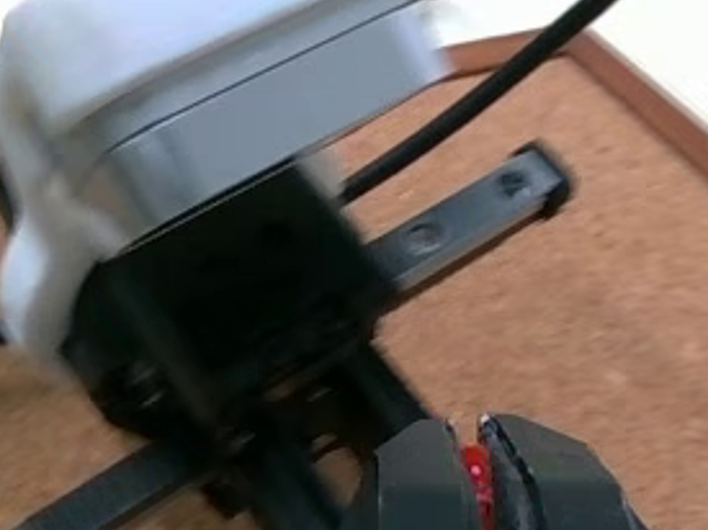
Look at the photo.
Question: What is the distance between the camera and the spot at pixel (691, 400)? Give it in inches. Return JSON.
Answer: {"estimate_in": 10.1}

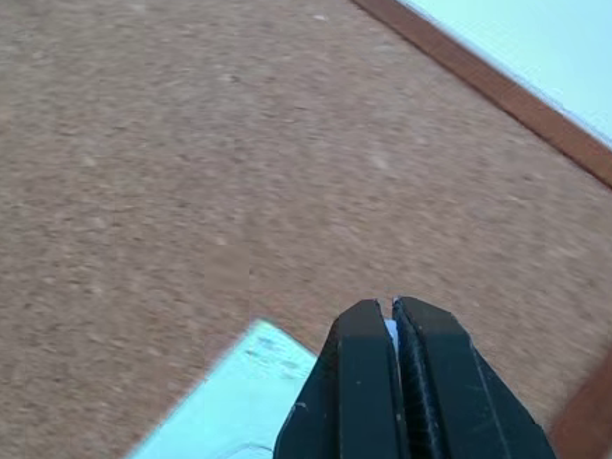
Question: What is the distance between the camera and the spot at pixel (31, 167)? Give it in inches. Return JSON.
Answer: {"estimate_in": 6.9}

